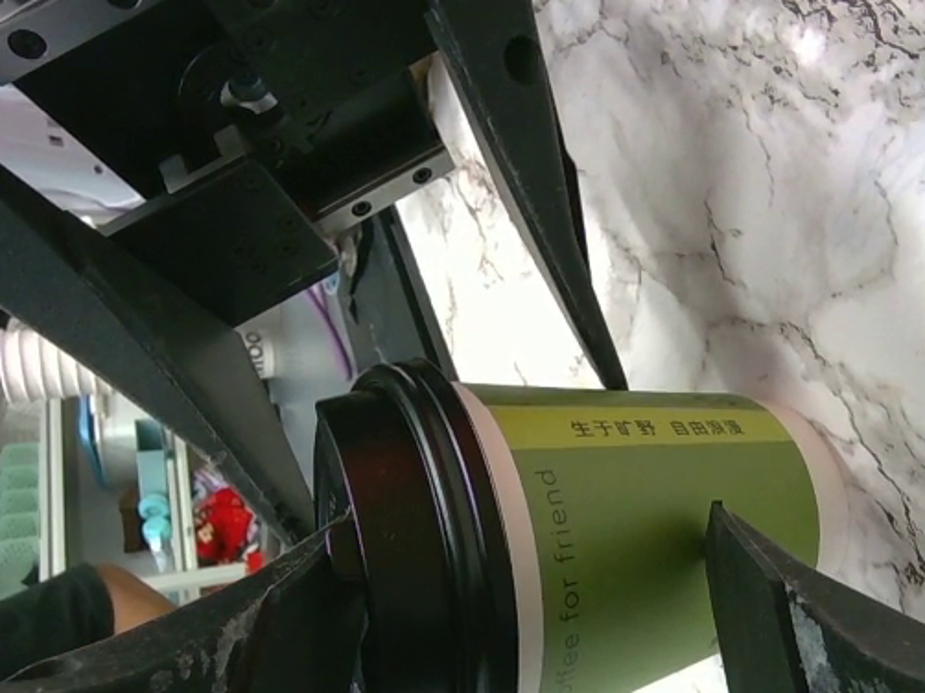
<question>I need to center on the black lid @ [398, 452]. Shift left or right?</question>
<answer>left</answer>
